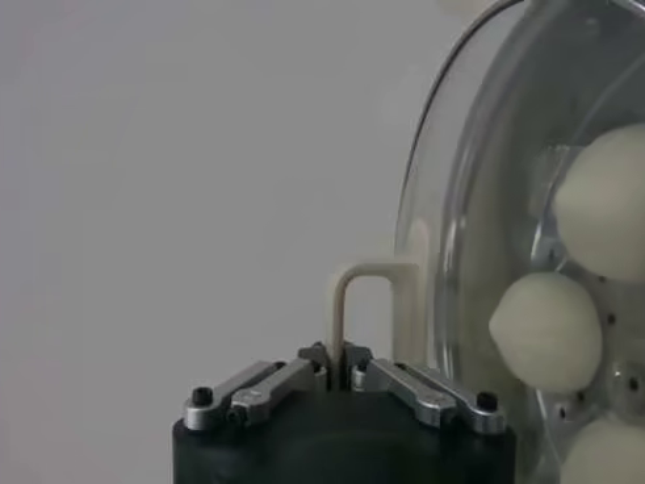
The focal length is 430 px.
Q: What's the distance between the spot at (91, 92) and the spot at (181, 122)? In inches, please. Round it. Write numbers in words.
A: four inches
Q: What's the distance between the spot at (342, 74) and the spot at (595, 382)? In inches, please. Round it. Write numbers in words.
A: sixteen inches
Q: What's the distance between the spot at (19, 397) and the spot at (593, 445)? In inches, please. Round it. Write numbers in words.
A: twenty-two inches
Q: I want to know how far the spot at (595, 382) is from the camera. In inches, please. Round it. Write numbers in words.
A: ten inches
Q: Depth of the spot at (181, 122) minus depth of the spot at (593, 445)? In inches, please. Round it. Write numbers in words.
A: eleven inches
Q: Are the camera and the spot at (298, 280) separated by more than 30 inches? Answer yes or no.
A: no
